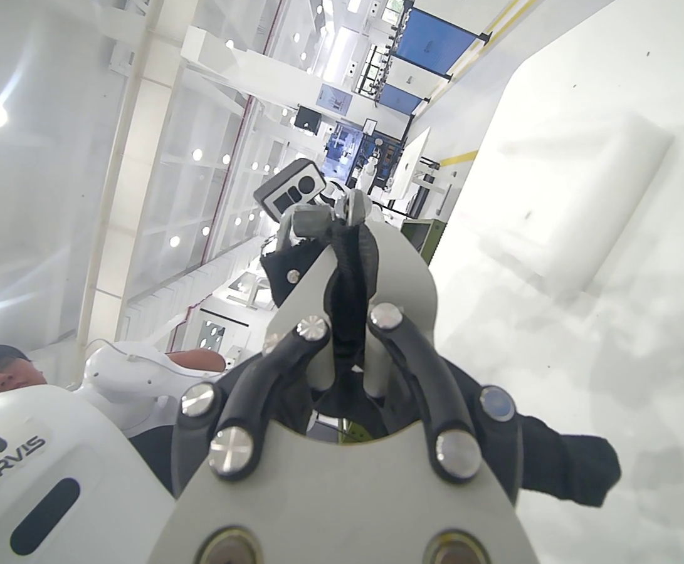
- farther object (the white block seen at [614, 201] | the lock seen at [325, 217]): white block
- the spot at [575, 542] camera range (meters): 0.22
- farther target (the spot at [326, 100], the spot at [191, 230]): spot at [191, 230]
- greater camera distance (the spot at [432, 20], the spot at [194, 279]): spot at [194, 279]
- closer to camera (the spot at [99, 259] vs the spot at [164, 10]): spot at [164, 10]
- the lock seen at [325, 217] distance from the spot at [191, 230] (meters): 6.47
